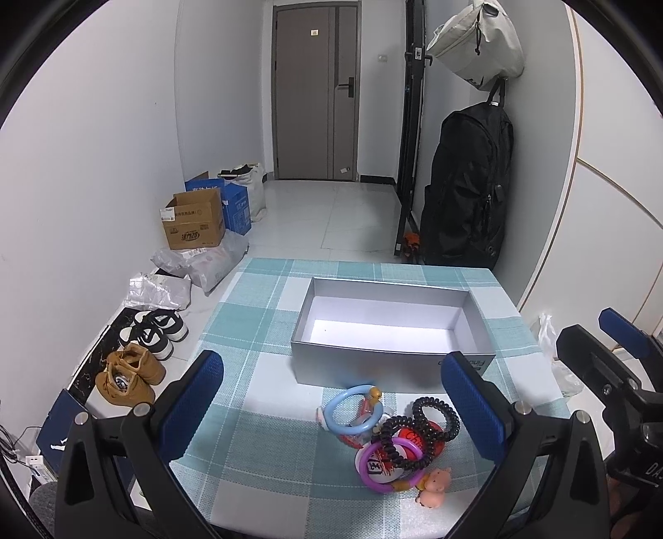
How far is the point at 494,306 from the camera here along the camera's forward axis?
32.7 centimetres

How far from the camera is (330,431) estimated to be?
19.2 cm

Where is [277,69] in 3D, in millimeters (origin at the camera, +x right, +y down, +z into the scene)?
(-515, -2043, 1773)

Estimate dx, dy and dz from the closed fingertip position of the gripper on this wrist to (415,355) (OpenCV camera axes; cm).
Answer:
(6.8, 2.4, 6.1)

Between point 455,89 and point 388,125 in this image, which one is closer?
point 455,89

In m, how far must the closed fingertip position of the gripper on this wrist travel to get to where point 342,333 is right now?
0.164

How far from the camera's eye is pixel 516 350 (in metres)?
0.255

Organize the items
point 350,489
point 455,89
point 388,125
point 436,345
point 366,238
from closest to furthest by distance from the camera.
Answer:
point 350,489
point 436,345
point 455,89
point 366,238
point 388,125

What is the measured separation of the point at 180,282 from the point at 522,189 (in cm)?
119.6

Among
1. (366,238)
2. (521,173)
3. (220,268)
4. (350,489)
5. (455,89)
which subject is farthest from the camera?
(366,238)

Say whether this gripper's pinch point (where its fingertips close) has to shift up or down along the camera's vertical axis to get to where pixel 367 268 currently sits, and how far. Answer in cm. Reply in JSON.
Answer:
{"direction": "up", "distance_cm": 5.8}

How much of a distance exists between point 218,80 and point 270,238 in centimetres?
117.1

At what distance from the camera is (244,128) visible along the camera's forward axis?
5.675 ft

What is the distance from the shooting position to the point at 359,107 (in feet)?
6.487

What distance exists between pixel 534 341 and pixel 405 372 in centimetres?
22.2

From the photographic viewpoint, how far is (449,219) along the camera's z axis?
523mm

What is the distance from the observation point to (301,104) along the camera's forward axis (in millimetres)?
2002

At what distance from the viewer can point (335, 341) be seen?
283mm

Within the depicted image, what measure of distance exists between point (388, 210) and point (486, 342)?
5.651ft

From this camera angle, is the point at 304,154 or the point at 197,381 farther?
the point at 304,154

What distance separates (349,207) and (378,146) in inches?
35.81

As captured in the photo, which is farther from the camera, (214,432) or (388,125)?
(388,125)

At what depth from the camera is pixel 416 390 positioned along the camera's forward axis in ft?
0.726

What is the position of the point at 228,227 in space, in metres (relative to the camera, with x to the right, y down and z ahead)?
(-0.543, -0.290, 1.255)

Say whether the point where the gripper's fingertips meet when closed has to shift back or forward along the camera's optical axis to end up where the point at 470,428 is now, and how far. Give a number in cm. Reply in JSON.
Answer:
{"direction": "back", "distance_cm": 5.8}

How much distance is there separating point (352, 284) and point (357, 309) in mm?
34

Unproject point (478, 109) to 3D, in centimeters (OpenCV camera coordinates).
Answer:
(34.1, -40.1, 41.7)
